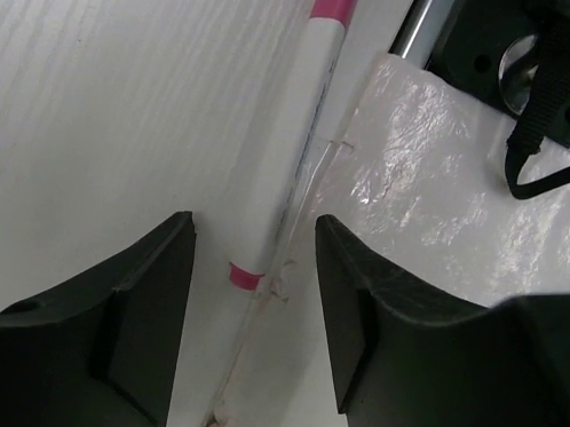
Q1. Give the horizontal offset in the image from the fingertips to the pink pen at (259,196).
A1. 0.002 metres right

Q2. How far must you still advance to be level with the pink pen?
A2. Approx. 0.009 metres

